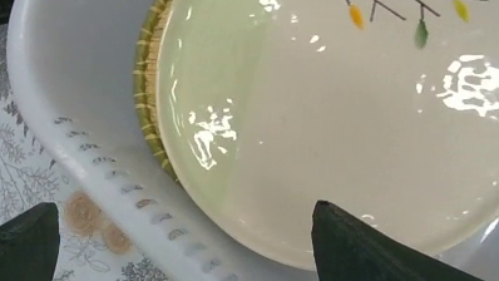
Operator question: is the woven plate located at (148, 43) to the gripper's left in this view? Write 1 for yes and 0 for no. 1
Forward distance along the gripper's axis, fingertips to the woven plate located at (148, 43)? The woven plate located at (148, 43): 181 millimeters.
